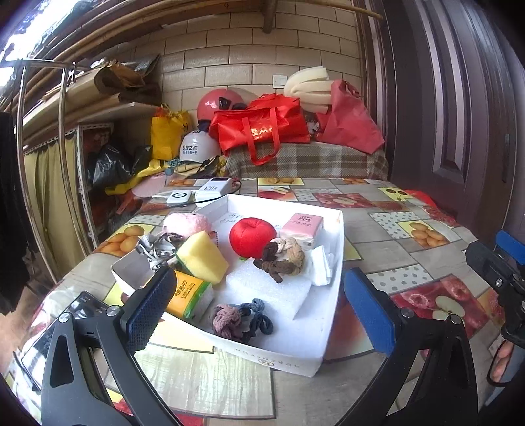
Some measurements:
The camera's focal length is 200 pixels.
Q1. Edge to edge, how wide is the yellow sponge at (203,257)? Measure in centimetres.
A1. 6.3

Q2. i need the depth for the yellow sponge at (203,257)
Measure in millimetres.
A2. 221

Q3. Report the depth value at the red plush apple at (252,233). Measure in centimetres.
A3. 27.5

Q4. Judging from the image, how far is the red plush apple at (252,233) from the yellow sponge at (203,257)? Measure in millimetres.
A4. 79

